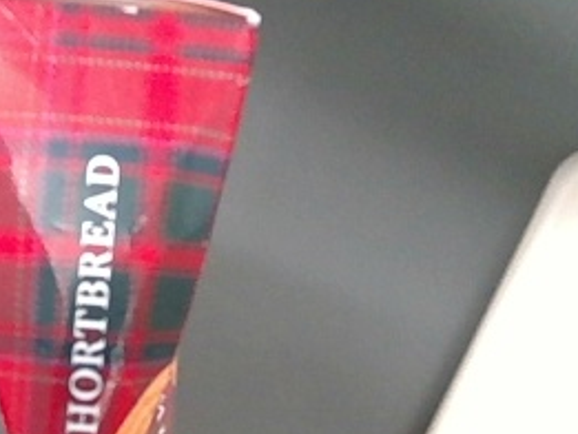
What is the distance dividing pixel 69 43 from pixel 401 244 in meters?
0.505

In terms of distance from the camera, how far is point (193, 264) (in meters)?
0.116

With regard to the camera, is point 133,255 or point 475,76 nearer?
point 133,255

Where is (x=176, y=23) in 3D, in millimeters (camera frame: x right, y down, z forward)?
(-15, -25, 111)

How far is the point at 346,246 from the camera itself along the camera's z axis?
59.4cm

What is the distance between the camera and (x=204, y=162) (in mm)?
114

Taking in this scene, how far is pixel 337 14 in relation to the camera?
575 mm

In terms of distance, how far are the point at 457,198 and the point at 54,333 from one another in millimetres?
515

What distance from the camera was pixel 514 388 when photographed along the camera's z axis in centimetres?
62.1

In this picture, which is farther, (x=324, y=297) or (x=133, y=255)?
(x=324, y=297)

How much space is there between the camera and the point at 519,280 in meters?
0.616

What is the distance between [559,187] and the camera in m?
0.614

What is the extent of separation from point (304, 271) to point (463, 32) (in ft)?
0.602

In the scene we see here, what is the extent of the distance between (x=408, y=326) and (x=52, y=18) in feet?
1.715

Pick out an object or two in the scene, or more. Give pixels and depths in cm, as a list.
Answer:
- red cookie box (105, 277): 11.1 cm

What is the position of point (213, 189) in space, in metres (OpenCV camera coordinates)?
(-0.010, -0.004, 0.116)

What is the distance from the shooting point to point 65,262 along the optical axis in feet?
0.360
